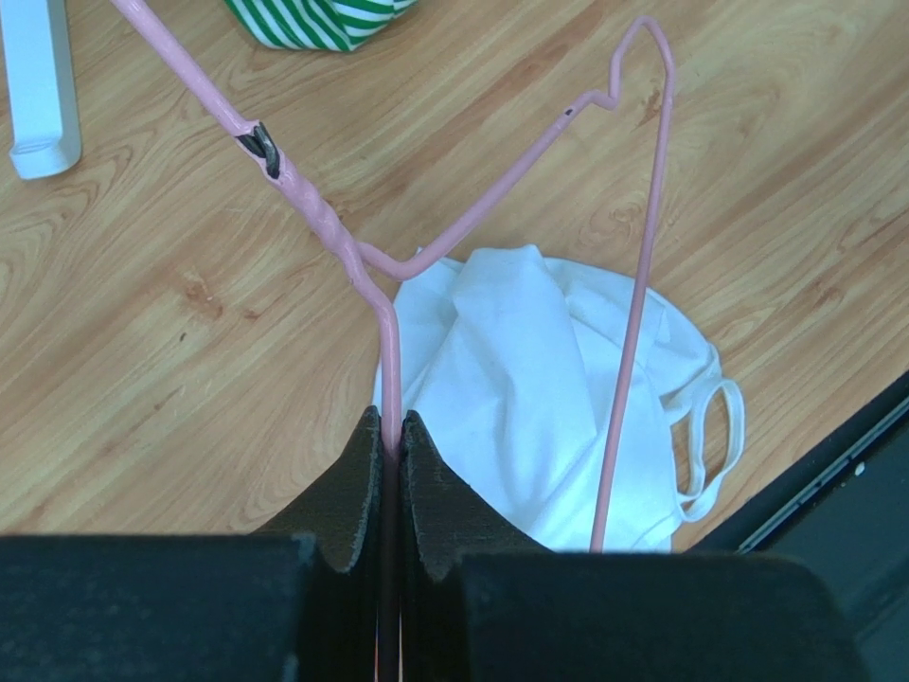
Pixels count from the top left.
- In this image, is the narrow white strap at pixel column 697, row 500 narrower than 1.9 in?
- yep
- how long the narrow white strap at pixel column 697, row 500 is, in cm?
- 7.8 cm
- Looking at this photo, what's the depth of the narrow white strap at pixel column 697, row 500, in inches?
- 13.2 in
